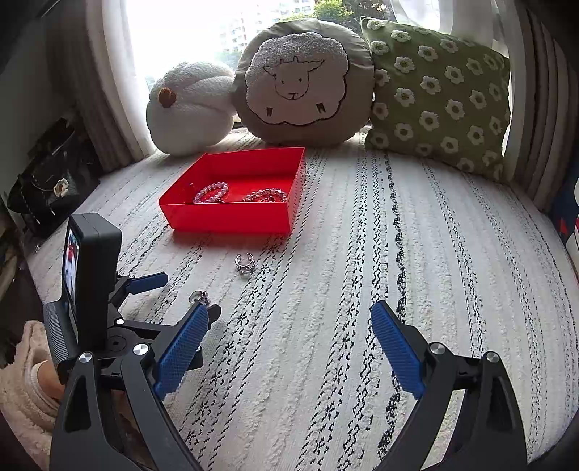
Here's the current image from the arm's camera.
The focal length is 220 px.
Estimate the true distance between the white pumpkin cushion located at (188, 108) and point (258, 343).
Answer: 579 mm.
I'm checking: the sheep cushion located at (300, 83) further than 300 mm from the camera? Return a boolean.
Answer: True
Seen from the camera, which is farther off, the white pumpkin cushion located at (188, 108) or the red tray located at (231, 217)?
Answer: The white pumpkin cushion.
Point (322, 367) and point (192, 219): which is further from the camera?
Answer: Point (192, 219).
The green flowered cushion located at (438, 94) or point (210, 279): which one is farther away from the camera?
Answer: The green flowered cushion located at (438, 94).
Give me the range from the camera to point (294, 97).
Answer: 410 mm.
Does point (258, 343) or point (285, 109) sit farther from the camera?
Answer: Point (285, 109).
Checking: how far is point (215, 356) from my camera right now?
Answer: 184 mm.
